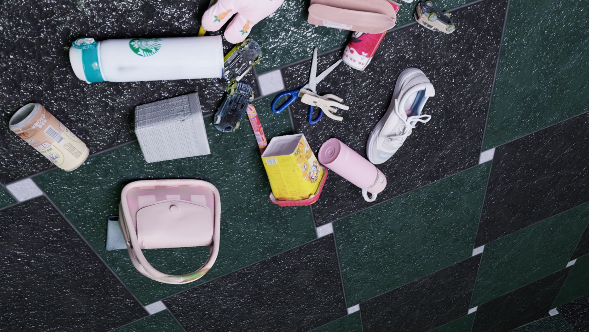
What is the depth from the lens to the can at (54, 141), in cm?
70.4
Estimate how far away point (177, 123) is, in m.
0.706
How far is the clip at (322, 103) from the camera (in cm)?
84.9
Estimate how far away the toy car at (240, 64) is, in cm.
74.2
